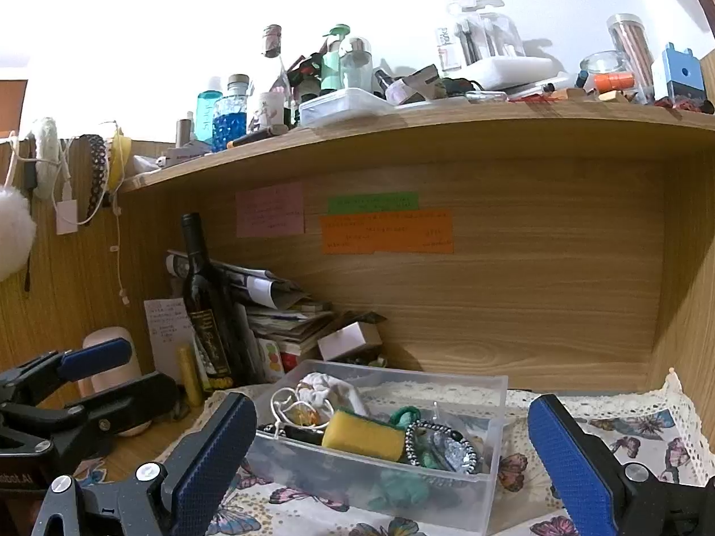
- What is the Euclidean distance between the yellow sponge seen at <354, 434> and the dark bottle seen at <208, 303>?
- 28.1 cm
- How much length does the yellow sponge have?
- 6.6 cm
- Seen from the camera, which is farther off, the dark bottle or the yellow sponge?
- the dark bottle
